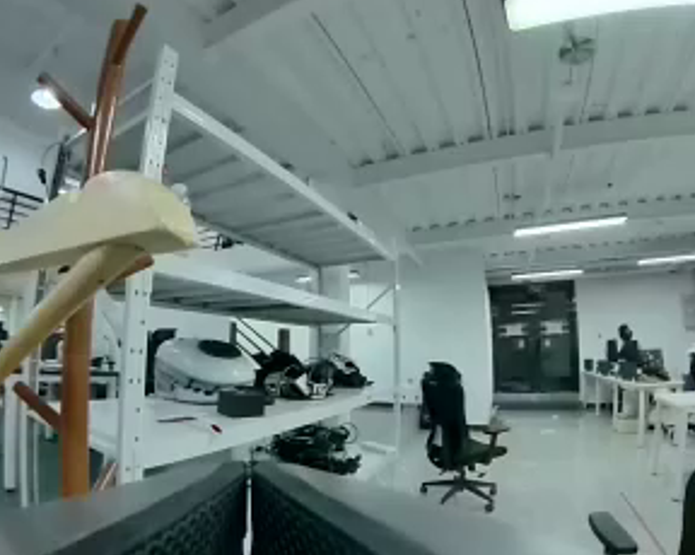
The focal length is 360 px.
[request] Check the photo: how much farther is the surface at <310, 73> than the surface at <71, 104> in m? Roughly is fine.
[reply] 1.8
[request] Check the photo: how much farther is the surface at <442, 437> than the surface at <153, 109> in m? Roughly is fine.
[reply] 2.1
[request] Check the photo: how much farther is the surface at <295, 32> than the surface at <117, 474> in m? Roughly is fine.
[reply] 1.2
